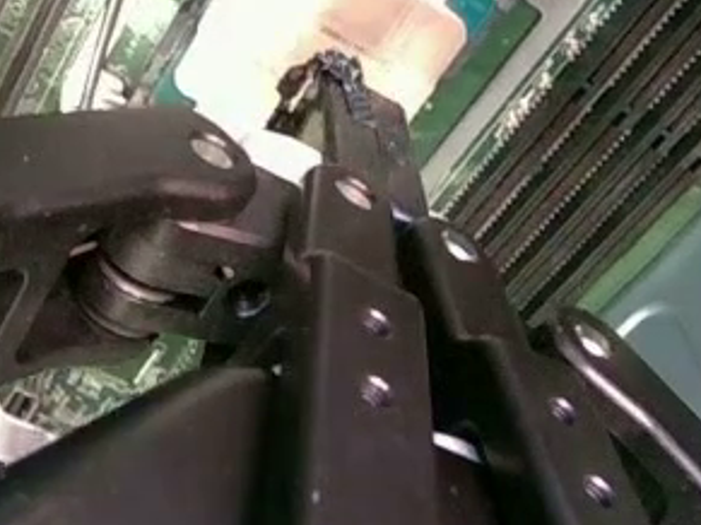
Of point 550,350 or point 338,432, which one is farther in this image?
point 550,350

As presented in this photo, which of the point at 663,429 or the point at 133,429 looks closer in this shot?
the point at 133,429

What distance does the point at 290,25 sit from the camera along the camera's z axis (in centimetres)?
16.9

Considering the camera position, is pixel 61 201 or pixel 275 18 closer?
pixel 61 201

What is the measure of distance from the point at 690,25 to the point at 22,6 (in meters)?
0.124

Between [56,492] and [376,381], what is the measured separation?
1.25 inches

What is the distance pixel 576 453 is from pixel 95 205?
0.176 feet

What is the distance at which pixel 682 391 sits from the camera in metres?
0.198

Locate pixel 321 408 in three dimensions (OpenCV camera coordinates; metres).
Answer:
(-0.003, 0.012, 0.080)

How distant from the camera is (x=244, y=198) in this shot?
11.6 cm

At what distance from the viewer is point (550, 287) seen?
0.714 feet

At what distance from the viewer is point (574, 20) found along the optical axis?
18.1cm

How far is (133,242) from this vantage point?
0.109m

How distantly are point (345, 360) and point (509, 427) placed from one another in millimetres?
20

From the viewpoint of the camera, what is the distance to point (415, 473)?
0.262ft

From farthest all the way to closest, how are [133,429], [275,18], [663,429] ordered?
1. [275,18]
2. [663,429]
3. [133,429]

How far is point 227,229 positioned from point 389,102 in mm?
63

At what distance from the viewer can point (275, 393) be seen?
0.089 metres

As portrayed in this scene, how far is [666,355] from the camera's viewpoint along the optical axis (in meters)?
0.206

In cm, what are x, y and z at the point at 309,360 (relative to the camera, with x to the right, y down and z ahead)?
(-0.4, 0.9, 8.7)

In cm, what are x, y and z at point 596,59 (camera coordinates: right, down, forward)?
(4.7, -3.9, 18.4)

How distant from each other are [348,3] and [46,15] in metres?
0.056

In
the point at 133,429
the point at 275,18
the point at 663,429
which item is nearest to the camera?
the point at 133,429
